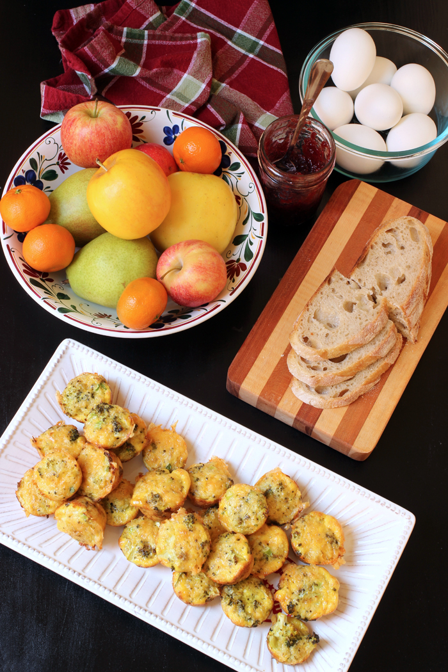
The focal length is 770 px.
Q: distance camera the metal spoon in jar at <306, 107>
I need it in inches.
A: Somewhere near 28.8 in.
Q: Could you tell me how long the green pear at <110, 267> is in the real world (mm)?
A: Roughly 86 mm.
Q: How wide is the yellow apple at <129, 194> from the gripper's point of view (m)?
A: My estimate is 0.081 m.
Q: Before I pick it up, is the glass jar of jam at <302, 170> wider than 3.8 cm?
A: yes
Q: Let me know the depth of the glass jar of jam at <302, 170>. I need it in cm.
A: The depth is 77.8 cm.
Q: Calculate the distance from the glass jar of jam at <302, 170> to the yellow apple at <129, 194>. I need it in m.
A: Estimated: 0.192 m.
